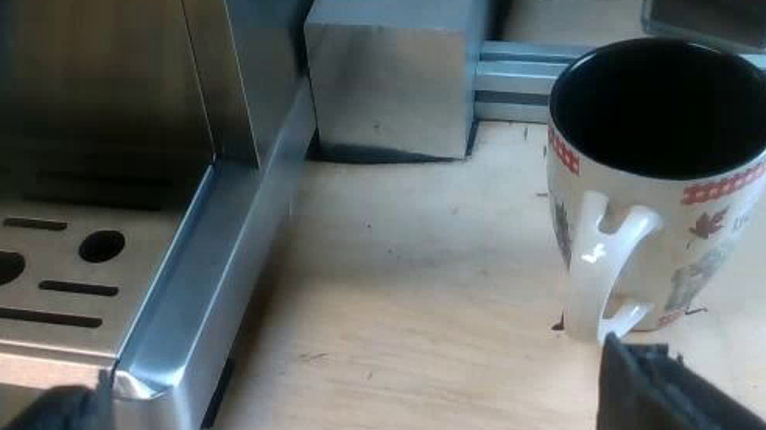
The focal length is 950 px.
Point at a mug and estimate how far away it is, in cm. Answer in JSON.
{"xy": [698, 243], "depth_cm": 34.3}
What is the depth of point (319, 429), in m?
0.384
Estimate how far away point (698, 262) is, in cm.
35.4
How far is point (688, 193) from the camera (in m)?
0.323
